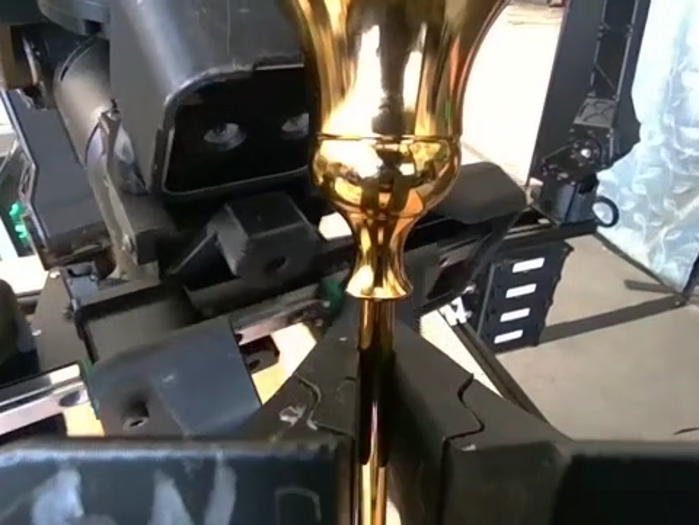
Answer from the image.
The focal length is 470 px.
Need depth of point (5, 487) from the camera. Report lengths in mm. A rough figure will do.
Point (5, 487) sits about 34mm away.
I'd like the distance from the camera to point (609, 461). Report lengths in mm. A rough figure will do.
36mm.
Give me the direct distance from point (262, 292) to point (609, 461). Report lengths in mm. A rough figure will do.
About 108mm apart.
